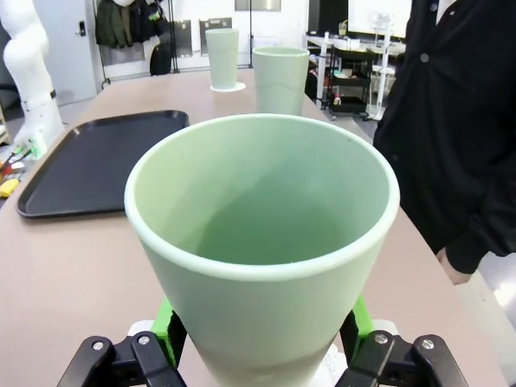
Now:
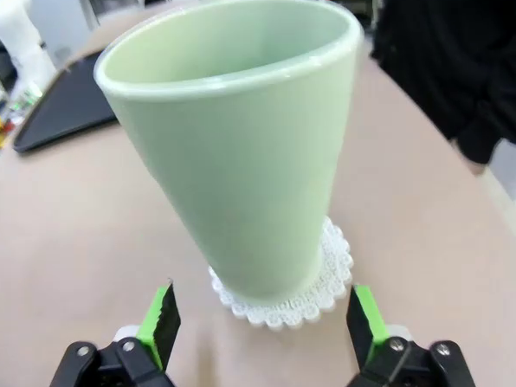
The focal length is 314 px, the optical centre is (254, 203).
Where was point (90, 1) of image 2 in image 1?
[100, 48]
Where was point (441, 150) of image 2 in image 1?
[435, 280]
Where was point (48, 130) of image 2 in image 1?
[54, 201]
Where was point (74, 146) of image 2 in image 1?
[81, 229]
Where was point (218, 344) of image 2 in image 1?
out of view
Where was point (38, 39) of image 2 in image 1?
[50, 87]
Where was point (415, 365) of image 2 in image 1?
on the gripper
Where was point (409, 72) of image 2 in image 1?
[407, 182]
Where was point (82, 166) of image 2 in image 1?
[91, 255]
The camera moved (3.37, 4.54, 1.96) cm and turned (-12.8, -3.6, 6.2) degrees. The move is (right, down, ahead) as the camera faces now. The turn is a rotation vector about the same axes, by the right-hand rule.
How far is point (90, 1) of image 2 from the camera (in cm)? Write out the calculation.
In image 1: (100, 48)
Lens distortion: too large to triangulate
Depth: about 308.3 cm
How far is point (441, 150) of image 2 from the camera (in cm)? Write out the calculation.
In image 1: (435, 280)
Lens distortion: too large to triangulate
Depth: about 25.9 cm
